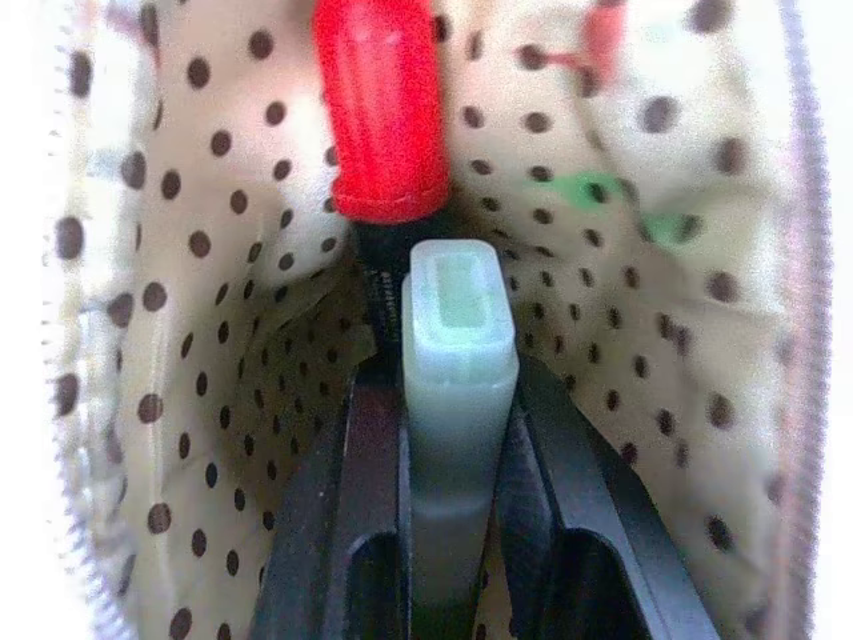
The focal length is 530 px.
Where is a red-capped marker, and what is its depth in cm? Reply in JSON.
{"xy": [380, 114], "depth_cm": 7.4}
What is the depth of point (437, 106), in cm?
7.9
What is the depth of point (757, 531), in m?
0.06
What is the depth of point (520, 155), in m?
0.08
